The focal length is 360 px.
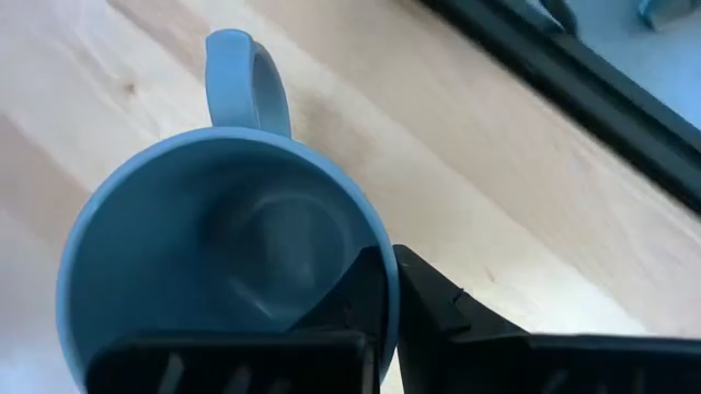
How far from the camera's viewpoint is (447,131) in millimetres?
169

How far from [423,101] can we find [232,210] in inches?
3.97

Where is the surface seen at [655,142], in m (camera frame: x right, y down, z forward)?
(0.129, -0.025, 0.150)

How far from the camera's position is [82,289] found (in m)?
0.090

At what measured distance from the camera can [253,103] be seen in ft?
0.333

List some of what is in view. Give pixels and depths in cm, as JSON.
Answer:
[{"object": "handle", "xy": [246, 92], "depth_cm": 10.0}, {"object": "dark grey-blue mug", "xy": [220, 252], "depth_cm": 13.7}]

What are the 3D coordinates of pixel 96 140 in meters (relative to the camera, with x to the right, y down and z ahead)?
(-0.149, -0.035, 0.204)

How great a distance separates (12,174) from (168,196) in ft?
0.622

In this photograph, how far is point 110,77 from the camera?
0.654ft

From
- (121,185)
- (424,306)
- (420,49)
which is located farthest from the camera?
(420,49)

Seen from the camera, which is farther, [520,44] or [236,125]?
[520,44]

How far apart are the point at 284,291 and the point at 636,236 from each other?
6.18 inches

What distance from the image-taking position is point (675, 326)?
0.157 m

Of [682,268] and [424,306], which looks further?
[682,268]

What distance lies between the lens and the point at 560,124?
0.160 m

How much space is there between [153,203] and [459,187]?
128 mm

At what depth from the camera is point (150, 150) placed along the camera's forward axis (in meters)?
0.087

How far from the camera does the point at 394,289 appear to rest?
8.3 centimetres
